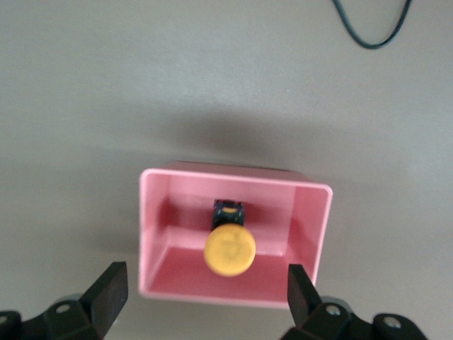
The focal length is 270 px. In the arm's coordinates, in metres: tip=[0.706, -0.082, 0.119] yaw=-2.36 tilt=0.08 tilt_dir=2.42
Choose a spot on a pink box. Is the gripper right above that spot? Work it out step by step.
Pink box: pixel (287, 207)
Where the gripper would land: (213, 240)
Error right in the image ≈ 0.073 m
Error up in the image ≈ -0.002 m
Image right, in the arm's axes = (cos(yaw), sin(yaw)) = (cos(-2.36), sin(-2.36)) = (-0.710, -0.704)
Image up, in the arm's axes = (-sin(yaw), cos(yaw)) = (0.704, -0.710)
Move = error right × image right + error up × image up = 0.073 × (-0.710, -0.704) + (-0.002) × (0.704, -0.710) = (-0.053, -0.050) m
Goal = tip + move = (0.706, -0.082) + (-0.053, -0.050) = (0.653, -0.132) m
Distance to move = √((-0.053)² + (-0.050)²) = 0.073 m
Lined up (within 0.02 m)? 0.073 ≥ 0.02, so no
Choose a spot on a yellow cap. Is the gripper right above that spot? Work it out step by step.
Yellow cap: pixel (230, 247)
Where the gripper would land: (213, 240)
Error right in the image ≈ 0.013 m
Error up in the image ≈ -0.006 m
Image right, in the arm's axes = (cos(yaw), sin(yaw)) = (cos(-2.36), sin(-2.36)) = (-0.710, -0.704)
Image up, in the arm's axes = (-sin(yaw), cos(yaw)) = (0.704, -0.710)
Move = error right × image right + error up × image up = 0.013 × (-0.710, -0.704) + (-0.006) × (0.704, -0.710) = (-0.013, -0.005) m
Goal = tip + move = (0.706, -0.082) + (-0.013, -0.005) = (0.693, -0.087) m
Distance to move = √((-0.013)² + (-0.005)²) = 0.014 m
Lined up (within 0.02 m)? 0.014 < 0.02, so yes
